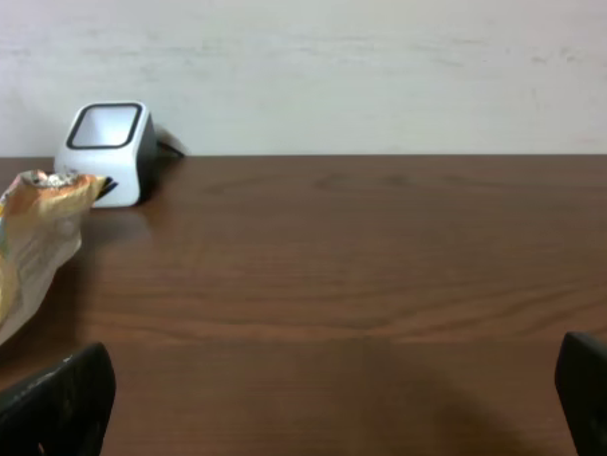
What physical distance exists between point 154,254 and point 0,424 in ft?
1.187

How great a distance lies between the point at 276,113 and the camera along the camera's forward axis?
1.897 ft

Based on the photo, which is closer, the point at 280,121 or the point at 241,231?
the point at 241,231

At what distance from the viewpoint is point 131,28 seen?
0.533 m

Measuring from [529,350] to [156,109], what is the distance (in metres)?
0.518

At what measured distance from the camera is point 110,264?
406 millimetres

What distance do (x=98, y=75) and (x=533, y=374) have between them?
22.95 inches

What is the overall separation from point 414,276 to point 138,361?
0.740 ft

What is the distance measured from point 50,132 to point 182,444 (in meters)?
0.518

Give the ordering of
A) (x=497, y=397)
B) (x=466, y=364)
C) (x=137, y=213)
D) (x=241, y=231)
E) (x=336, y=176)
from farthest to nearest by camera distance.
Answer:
(x=336, y=176) > (x=137, y=213) > (x=241, y=231) > (x=466, y=364) > (x=497, y=397)

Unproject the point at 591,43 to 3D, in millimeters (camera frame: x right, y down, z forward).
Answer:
(358, -229, 512)

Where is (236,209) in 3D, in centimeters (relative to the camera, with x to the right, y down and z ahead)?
(-7.2, -2.0, 48.1)

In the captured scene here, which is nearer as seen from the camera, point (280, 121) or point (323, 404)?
point (323, 404)

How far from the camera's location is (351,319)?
0.333 meters

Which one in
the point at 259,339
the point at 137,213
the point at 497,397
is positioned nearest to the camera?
the point at 497,397

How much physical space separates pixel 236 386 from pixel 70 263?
0.731 feet

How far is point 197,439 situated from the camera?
0.844 ft

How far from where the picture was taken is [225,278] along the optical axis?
38.3 cm

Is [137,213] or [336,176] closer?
[137,213]

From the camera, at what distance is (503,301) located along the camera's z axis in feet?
1.125

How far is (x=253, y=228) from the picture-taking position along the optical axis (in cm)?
44.8

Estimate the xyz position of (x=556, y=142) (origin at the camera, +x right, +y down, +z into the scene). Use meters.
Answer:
(0.351, -0.118, 0.578)

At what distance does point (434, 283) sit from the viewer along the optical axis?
364 mm
